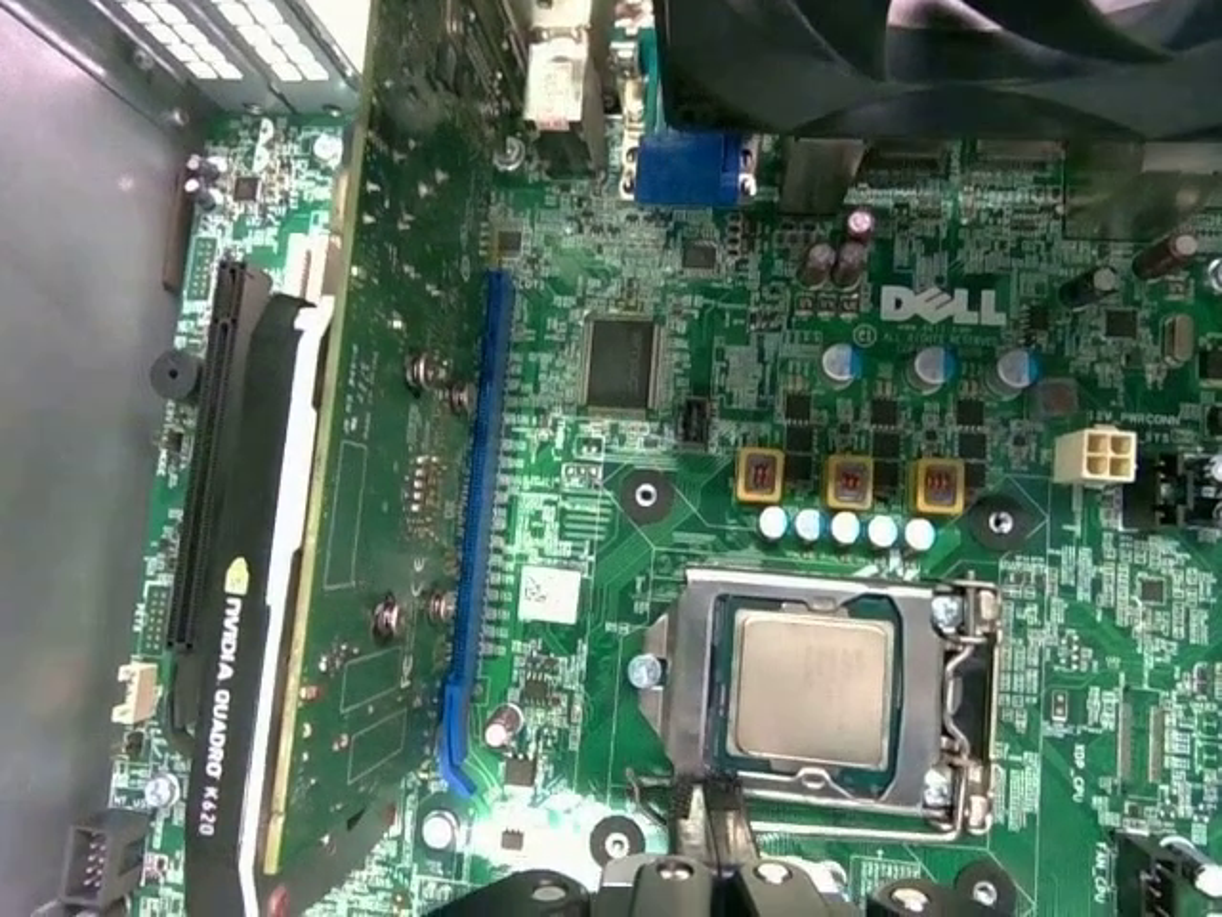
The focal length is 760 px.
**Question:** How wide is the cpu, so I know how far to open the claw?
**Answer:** 3.2 centimetres

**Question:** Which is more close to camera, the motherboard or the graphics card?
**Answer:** the graphics card

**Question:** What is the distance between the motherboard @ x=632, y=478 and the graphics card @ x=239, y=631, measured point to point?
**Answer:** 8.9 centimetres

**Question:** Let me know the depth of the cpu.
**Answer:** 15.5 centimetres

